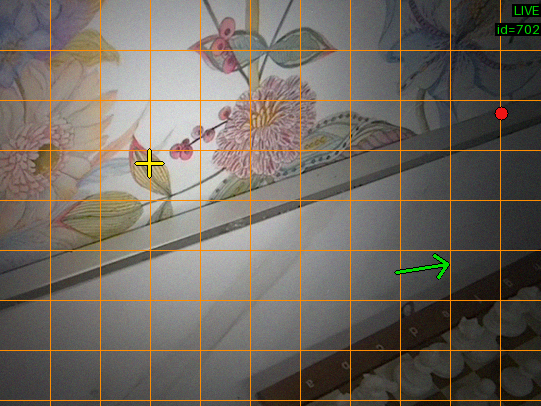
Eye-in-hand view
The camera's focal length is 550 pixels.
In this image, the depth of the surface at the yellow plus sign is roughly sixteen inches.
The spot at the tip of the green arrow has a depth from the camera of seventeen inches.
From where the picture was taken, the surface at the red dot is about twenty-three inches away.
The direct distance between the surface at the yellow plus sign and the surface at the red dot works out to thirteen inches.
